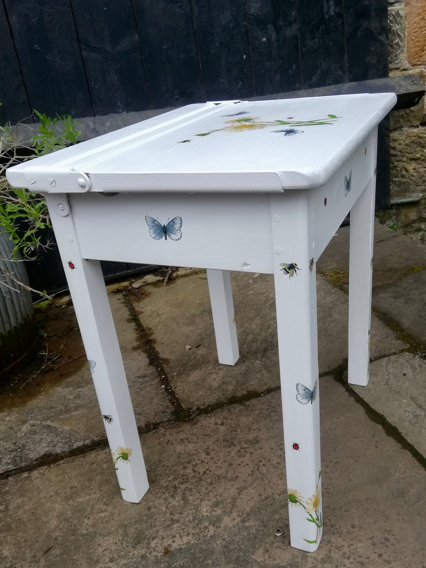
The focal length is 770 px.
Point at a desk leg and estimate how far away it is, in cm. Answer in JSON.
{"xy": [299, 363], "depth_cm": 120.4}
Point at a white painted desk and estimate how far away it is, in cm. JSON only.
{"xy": [225, 229], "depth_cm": 116.6}
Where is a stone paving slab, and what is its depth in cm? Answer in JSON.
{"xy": [254, 331], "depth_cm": 207.7}
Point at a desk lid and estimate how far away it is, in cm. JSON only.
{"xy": [216, 149], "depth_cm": 121.4}
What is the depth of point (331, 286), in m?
2.279
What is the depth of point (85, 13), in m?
2.237
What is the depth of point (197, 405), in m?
1.770
